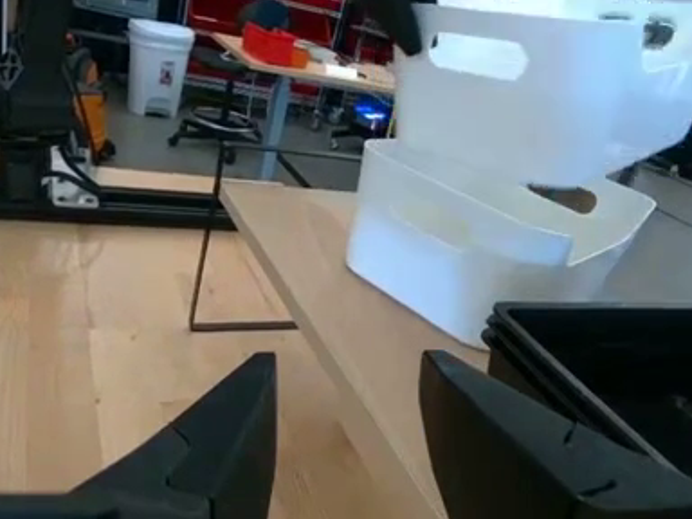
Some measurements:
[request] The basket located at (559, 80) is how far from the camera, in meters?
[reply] From where the picture was taken, the basket located at (559, 80) is about 0.284 m away.
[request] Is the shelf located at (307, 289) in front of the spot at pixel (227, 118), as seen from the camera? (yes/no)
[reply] Yes
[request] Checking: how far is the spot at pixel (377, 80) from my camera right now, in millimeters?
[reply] The spot at pixel (377, 80) appears at a camera distance of 2653 mm.
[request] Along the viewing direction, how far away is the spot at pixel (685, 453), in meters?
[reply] The depth of the spot at pixel (685, 453) is 0.284 m.
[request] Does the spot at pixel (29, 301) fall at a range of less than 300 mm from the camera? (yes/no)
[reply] No
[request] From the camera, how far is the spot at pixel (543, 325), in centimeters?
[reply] Seen from the camera, the spot at pixel (543, 325) lies at a depth of 26.1 cm.
